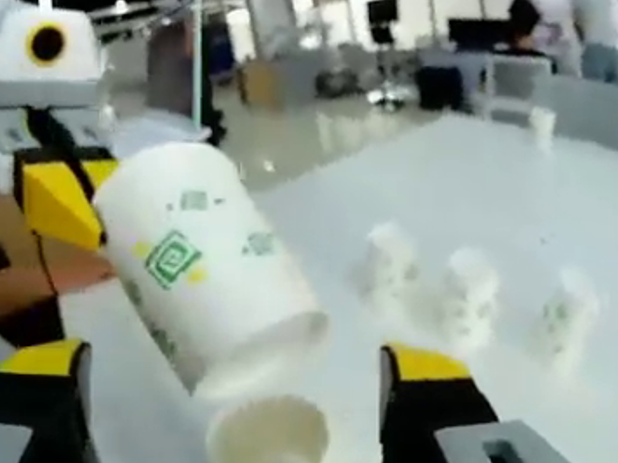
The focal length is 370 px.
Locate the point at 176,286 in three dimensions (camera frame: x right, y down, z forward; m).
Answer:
(-0.039, 0.017, 0.106)

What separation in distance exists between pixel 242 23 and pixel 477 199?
5.535m

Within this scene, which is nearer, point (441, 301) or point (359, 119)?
point (441, 301)

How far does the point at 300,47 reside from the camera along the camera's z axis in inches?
203.89

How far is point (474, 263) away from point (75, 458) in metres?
0.351

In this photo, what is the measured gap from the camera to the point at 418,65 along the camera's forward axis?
4.577 metres

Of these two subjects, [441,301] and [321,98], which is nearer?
[441,301]

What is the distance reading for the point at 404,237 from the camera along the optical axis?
0.402 meters

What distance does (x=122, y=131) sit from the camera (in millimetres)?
743

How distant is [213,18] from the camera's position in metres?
4.928

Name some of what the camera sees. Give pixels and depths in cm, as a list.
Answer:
- single cup (268, 444): 18.4 cm

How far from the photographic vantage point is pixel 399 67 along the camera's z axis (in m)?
4.832

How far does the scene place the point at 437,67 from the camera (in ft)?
13.436

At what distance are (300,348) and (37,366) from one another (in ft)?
0.289

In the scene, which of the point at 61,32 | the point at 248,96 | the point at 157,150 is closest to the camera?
the point at 157,150

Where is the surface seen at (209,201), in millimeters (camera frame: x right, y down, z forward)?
(-32, -10, 118)

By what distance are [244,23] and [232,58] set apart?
1.978 ft

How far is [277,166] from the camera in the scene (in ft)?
11.173
